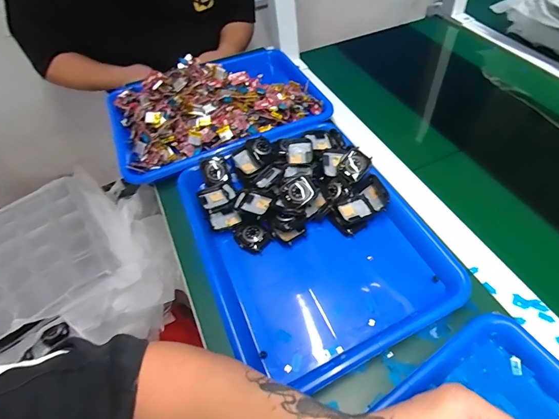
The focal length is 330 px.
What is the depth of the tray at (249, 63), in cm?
56.9
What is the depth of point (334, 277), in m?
0.394
